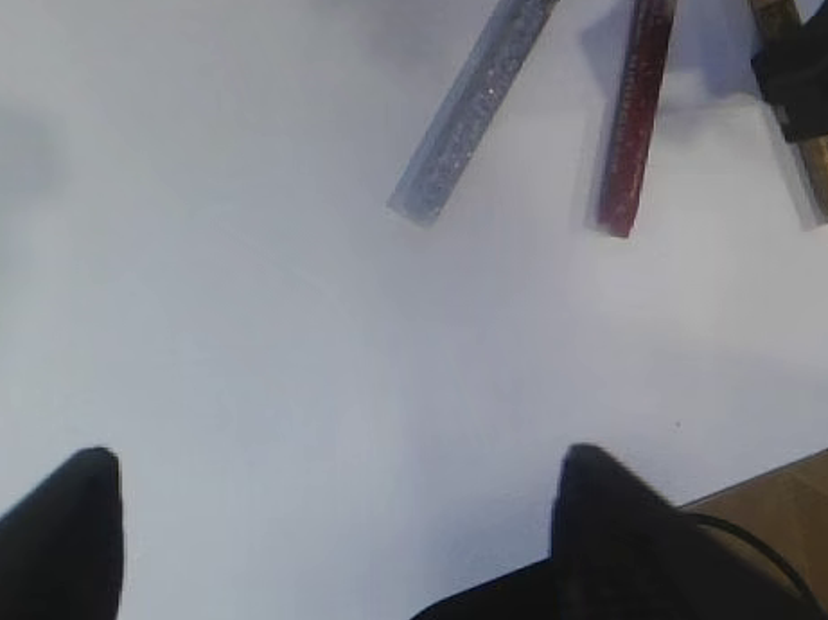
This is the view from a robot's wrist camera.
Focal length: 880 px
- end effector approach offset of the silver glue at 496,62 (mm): 234
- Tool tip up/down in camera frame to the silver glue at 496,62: up
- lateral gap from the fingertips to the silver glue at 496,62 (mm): 60 to the right
